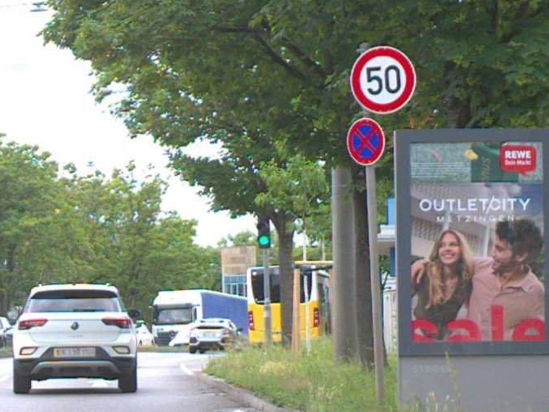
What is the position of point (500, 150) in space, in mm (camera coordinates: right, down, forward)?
(1945, -473, 24330)

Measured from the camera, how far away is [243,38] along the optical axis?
113 ft

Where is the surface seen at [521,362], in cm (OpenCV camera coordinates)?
(212, 134, 2425)

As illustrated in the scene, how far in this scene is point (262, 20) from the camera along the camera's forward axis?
3315 cm

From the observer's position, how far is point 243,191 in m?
51.9

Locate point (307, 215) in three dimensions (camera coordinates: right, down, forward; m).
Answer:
(0.62, 0.18, 52.35)

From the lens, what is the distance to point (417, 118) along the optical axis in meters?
29.8

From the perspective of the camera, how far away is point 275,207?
52.5 metres

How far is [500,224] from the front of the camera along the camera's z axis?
24.3m

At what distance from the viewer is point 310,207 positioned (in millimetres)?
51865

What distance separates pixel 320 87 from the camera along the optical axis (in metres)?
36.5

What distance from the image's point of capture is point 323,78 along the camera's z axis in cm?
3586

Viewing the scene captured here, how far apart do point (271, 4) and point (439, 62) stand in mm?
4795
